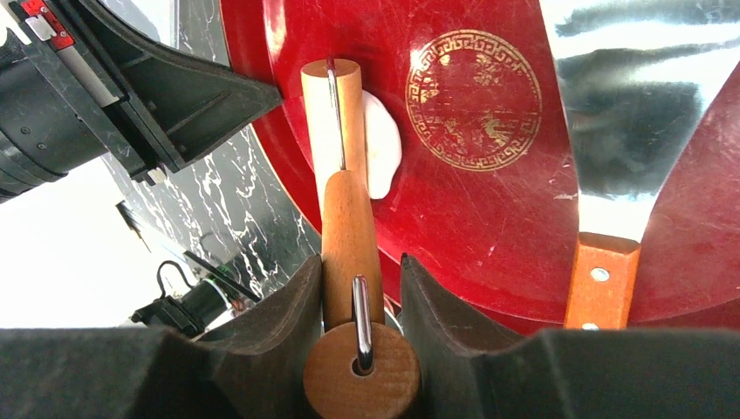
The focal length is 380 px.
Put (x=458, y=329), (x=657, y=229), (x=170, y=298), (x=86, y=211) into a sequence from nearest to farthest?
(x=458, y=329)
(x=657, y=229)
(x=170, y=298)
(x=86, y=211)

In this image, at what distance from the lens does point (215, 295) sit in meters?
0.59

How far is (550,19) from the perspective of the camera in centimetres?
13.8

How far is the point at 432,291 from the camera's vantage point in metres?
0.10

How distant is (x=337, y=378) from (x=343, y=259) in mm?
50

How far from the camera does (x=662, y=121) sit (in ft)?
0.44

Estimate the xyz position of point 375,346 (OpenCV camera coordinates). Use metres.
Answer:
(0.001, 0.034, 0.096)

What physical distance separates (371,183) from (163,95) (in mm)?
130

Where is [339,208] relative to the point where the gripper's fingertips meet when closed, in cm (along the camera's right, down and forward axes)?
(-0.5, -2.0, 0.7)

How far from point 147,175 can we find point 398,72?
147 mm

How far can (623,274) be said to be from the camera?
0.16 meters

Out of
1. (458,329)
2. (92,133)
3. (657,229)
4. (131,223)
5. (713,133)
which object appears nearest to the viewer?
(458,329)

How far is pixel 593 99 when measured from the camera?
0.14 m

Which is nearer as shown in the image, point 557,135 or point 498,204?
point 557,135

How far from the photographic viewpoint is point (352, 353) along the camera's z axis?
3.71 inches

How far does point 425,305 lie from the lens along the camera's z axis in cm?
9.5

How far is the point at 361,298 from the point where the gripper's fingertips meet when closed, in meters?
0.04

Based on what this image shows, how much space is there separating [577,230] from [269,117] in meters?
0.21

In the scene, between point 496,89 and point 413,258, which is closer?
point 413,258

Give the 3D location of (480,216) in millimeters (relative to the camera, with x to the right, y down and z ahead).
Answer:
(63, 2, 217)

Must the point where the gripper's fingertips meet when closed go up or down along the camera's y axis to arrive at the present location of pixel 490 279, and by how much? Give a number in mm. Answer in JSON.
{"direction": "down", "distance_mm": 25}

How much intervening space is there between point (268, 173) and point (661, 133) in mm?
282

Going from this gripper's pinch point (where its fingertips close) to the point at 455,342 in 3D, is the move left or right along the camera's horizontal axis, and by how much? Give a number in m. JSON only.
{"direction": "right", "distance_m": 0.023}

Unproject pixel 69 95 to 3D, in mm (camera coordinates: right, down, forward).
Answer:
(-142, -55, 176)

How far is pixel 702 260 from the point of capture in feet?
0.52

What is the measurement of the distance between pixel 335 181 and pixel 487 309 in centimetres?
14.8

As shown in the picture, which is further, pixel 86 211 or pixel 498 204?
pixel 86 211
